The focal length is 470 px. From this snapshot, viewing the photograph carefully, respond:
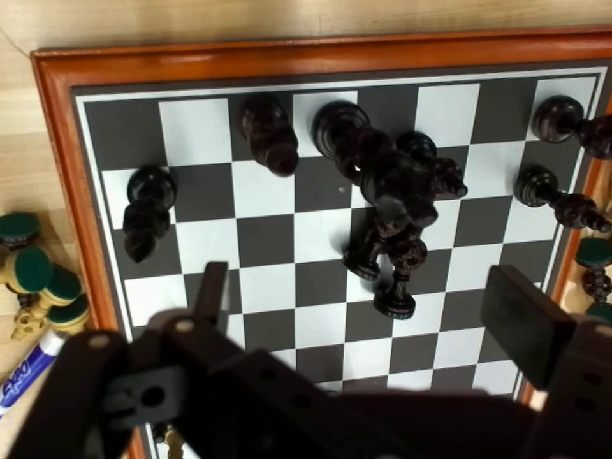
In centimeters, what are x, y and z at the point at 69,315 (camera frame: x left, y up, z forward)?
(16.3, -5.9, 31.1)

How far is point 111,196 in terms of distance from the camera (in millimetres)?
284

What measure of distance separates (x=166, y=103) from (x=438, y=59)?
0.549 feet

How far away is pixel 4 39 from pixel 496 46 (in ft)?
0.954

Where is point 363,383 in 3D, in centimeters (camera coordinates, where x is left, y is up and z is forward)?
(-4.8, -13.1, 40.1)

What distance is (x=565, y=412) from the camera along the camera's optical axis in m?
0.083

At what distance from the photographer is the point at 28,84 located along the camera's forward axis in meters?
0.264

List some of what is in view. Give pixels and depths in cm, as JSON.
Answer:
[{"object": "chessboard", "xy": [310, 60], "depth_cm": 27.7}, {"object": "blue marker", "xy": [20, 380], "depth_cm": 33.2}]

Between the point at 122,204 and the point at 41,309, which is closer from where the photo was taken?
the point at 122,204

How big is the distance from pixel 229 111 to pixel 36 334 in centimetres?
22.5

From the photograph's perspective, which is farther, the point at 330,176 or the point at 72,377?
the point at 330,176

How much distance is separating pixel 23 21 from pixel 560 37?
323 mm

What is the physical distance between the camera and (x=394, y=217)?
0.210 metres

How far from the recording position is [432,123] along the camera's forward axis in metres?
0.309

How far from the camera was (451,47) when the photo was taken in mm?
294

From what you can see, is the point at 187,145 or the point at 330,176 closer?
the point at 187,145

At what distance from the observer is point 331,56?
0.279 meters

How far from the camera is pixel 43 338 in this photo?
0.325m
